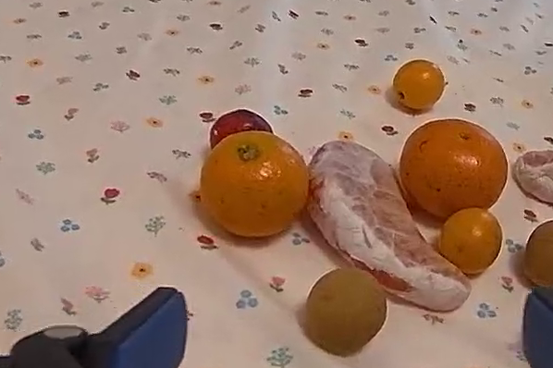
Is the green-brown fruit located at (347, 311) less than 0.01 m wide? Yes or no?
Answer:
No.
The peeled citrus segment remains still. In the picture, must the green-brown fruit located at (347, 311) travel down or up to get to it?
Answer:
Up.
